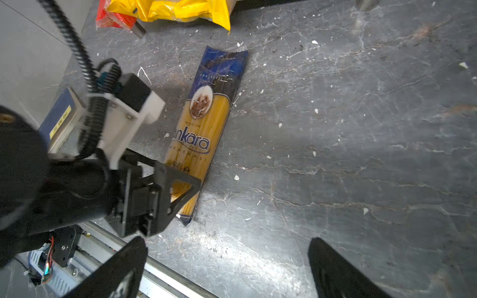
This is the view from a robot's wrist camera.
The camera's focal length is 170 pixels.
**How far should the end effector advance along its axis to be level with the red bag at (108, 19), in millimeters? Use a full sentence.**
Projected onto the approach axis, the distance from the fingertips to the red bag at (108, 19) comes to 323 millimeters.

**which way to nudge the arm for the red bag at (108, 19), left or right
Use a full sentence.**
To bring the tool in line with the red bag at (108, 19), nudge it left.

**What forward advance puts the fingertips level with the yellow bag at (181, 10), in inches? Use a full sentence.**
Moving straight along its axis, the tool tip reaches the level of the yellow bag at (181, 10) after 8.8 inches.

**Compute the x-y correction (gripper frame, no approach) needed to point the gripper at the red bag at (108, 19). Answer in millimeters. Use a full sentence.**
In the gripper frame, pointing the fingers straight at the red bag at (108, 19) calls for a shift of 219 millimeters to the left and 151 millimeters up.

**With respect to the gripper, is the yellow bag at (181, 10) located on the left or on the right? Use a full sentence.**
Horizontally, the yellow bag at (181, 10) is offset from the gripper to the left.

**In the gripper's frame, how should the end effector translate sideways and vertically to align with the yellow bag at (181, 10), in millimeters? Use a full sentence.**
To center the yellow bag at (181, 10) on the tool axis, the gripper moves 61 millimeters to the left and 143 millimeters up.

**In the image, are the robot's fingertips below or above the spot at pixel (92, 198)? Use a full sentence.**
The robot's fingertips appear below the spot at pixel (92, 198) in the image.

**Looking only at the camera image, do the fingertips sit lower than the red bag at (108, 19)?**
Yes.

